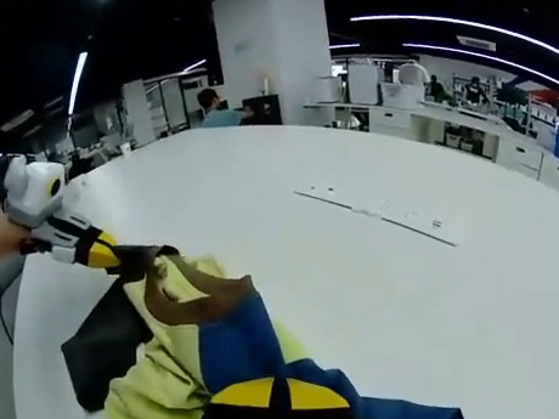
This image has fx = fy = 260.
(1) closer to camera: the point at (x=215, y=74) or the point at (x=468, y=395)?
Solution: point at (x=468, y=395)
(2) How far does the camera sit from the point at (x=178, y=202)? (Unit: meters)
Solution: 0.51
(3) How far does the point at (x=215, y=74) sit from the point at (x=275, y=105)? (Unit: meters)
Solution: 1.20
